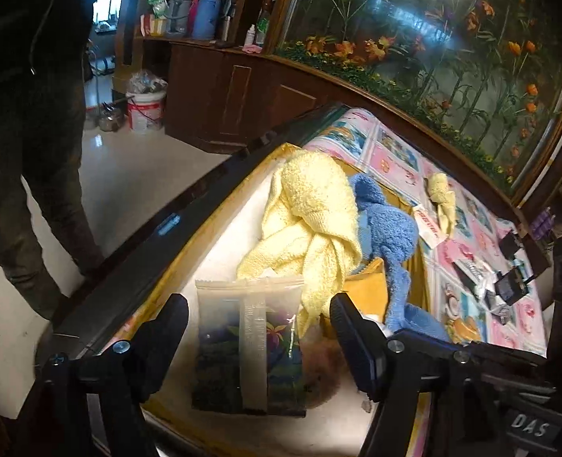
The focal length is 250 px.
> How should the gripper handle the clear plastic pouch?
It should grasp the pouch gently by its sides and lift it slowly, so that the thin plastic is not torn.
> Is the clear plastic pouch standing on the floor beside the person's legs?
No, the clear plastic pouch is inside the open container on the table.
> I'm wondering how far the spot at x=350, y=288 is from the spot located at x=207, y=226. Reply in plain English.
The actual distance between the spot located at x=207, y=226 and the spot at x=350, y=288 is close to 11 cm.
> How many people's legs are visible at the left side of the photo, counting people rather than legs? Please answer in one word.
One
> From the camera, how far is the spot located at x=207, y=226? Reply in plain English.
The distance between the lens and the spot located at x=207, y=226 is 16 cm.
